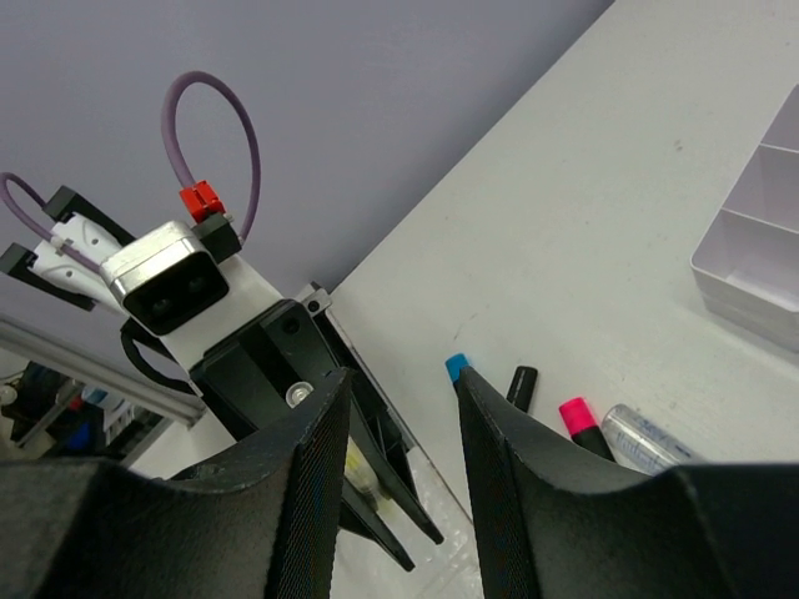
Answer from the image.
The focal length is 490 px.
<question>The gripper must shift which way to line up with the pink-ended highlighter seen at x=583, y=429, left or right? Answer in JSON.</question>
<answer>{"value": "right"}</answer>
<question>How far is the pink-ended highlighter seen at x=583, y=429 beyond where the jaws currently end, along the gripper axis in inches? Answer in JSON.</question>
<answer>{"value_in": 4.6}</answer>
